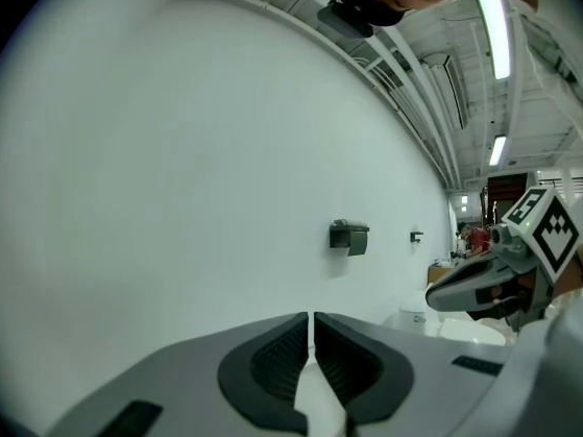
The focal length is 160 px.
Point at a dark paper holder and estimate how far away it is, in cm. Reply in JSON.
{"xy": [350, 236], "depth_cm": 63.6}
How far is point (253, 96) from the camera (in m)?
0.48
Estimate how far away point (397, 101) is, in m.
1.32
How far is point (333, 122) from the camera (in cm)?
75.1
